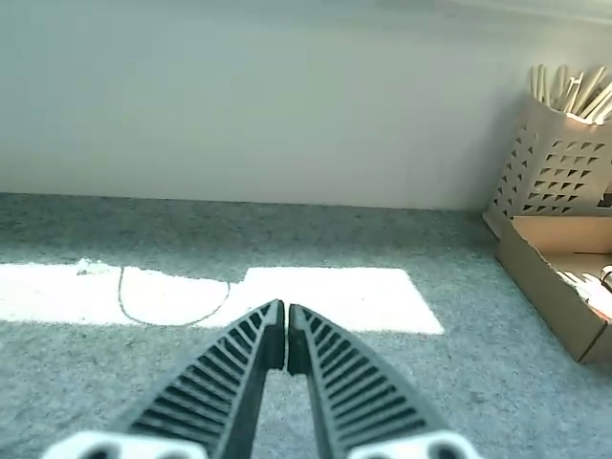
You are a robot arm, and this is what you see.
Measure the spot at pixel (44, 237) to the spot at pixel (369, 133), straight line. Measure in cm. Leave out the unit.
34.8

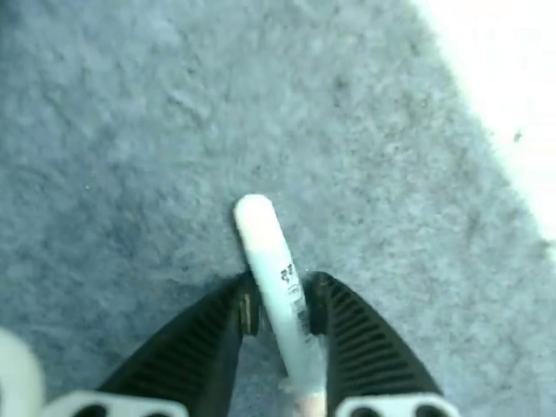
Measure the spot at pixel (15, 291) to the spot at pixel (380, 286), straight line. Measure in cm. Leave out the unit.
11.1

